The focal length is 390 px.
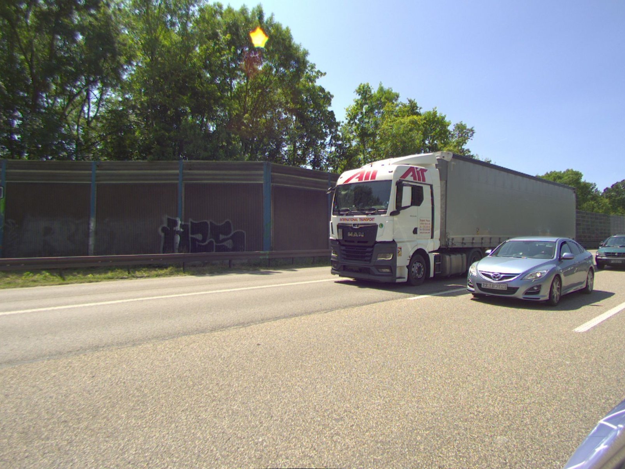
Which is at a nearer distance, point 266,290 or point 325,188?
point 266,290

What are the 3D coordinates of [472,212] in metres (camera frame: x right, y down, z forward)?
(5.46, -0.73, 13.44)

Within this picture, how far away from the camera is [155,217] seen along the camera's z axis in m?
17.9

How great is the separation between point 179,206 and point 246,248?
3676 mm

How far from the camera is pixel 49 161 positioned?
1761 centimetres

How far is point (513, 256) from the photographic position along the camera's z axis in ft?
29.9

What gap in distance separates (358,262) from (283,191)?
8.61 meters

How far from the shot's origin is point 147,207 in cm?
1787

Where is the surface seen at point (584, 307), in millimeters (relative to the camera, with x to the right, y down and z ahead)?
(5504, 1428, 8054)

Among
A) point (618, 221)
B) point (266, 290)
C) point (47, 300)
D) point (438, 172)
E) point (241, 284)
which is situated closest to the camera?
point (47, 300)

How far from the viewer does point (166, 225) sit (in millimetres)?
17950

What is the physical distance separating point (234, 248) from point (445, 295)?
11095 mm

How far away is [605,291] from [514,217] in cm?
567

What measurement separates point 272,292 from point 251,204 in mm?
9242

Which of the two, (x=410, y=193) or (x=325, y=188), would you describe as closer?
(x=410, y=193)

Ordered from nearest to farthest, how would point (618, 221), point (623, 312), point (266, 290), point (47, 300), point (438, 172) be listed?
point (623, 312) < point (47, 300) < point (266, 290) < point (438, 172) < point (618, 221)

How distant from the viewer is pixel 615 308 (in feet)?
26.2

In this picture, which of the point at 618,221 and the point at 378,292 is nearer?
the point at 378,292

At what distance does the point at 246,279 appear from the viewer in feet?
40.6

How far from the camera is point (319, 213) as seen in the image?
814 inches

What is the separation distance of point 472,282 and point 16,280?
12.4 metres

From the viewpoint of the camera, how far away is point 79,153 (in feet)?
68.0

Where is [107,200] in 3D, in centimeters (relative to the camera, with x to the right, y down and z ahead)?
(-953, -152, 1770)
